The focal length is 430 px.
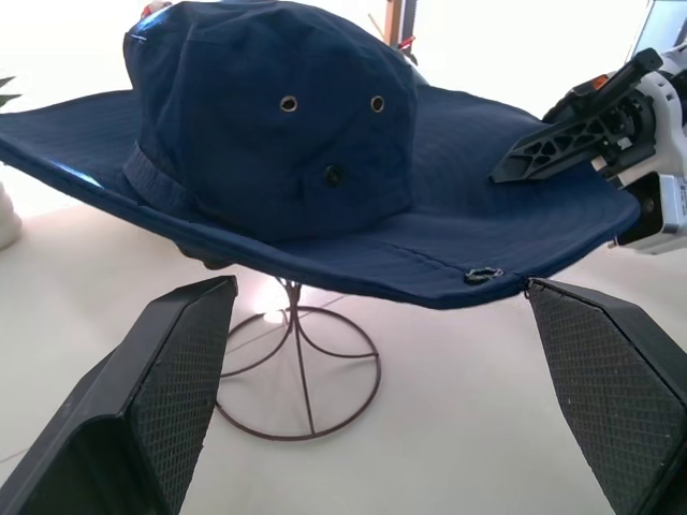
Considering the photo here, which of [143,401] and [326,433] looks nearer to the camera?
[143,401]

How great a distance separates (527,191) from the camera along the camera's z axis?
21.3 cm

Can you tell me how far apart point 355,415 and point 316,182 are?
22.6 cm

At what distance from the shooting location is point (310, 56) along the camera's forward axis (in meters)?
0.158

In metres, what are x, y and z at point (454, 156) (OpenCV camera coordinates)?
(0.062, -0.057, 0.235)

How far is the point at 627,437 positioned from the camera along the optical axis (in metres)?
0.068

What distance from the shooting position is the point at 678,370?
0.206 ft

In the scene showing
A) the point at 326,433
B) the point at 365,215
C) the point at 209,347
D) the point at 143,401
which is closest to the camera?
the point at 143,401

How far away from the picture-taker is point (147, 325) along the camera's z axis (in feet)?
0.238

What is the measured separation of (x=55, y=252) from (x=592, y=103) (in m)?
0.571

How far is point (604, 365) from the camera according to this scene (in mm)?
75

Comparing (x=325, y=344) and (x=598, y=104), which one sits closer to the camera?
(x=598, y=104)

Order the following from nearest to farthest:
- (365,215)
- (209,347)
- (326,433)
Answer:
(209,347) → (365,215) → (326,433)

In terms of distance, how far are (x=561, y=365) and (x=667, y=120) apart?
0.645ft

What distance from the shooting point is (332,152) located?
0.577 ft

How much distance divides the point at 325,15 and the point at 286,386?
0.286 meters

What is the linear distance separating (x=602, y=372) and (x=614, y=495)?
0.066 ft

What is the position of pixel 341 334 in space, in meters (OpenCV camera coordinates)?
(-0.002, 0.074, 0.415)

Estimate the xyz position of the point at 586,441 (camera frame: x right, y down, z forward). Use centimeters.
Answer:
(4.6, 3.5, 7.9)

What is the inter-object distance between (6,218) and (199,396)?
1.951 feet

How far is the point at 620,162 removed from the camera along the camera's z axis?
222 mm

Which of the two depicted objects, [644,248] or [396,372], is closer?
[644,248]

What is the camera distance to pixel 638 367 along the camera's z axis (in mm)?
66
